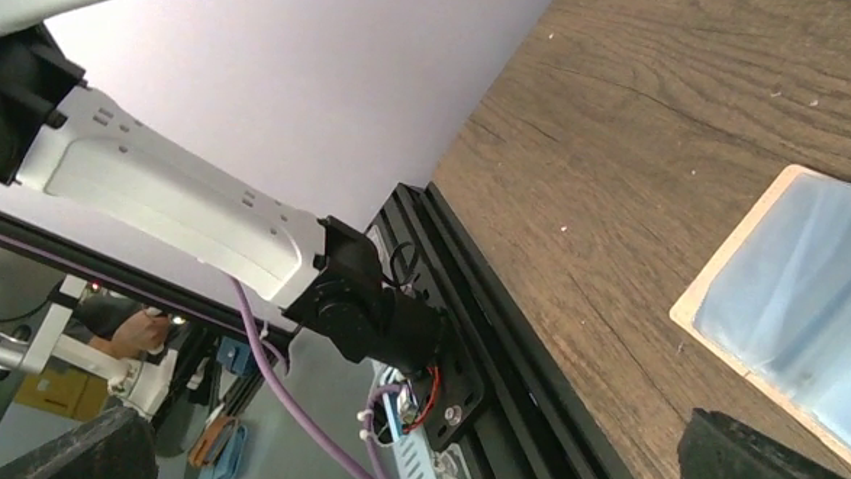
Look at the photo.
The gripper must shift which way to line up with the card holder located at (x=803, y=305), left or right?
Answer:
right
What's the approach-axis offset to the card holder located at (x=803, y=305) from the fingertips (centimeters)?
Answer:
around 14.8 centimeters
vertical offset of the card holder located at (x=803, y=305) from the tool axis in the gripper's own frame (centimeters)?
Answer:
6.3 centimeters down
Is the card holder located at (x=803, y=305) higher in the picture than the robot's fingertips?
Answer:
yes
